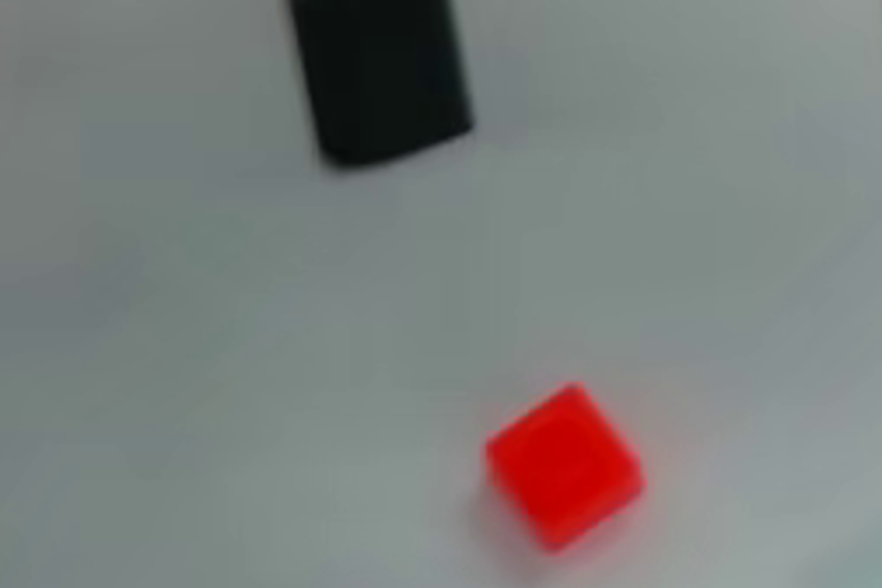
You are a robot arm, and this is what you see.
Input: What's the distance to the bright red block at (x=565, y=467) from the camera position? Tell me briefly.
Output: 279 mm.
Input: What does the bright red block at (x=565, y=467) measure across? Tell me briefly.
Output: Around 16 mm, I'd say.
